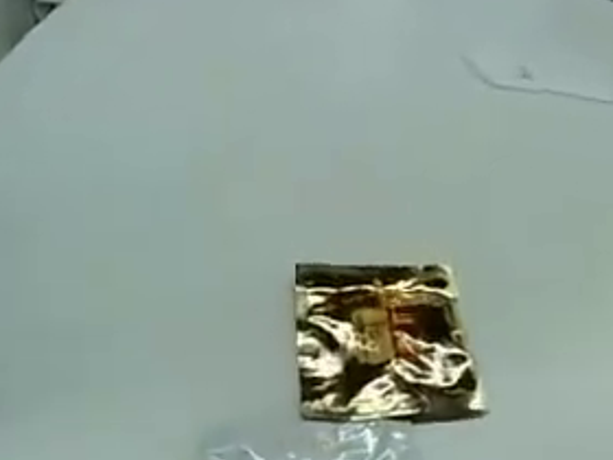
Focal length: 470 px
**What's the depth to the white table seen at (287,121)?**
26.7 centimetres

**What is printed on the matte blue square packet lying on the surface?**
The square packet is not matte blue but shiny and gold-coloured.

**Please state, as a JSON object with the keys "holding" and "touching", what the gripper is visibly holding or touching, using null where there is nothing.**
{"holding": null, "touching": null}

**Report the depth value at the point at (128,360).**
15.4 centimetres

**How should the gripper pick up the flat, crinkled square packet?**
It should pinch the packet gently by an edge and lift it slowly, so as not to tear or crush it.

**Could you estimate how far the point at (184,299) is from the camera?**
17.3 centimetres

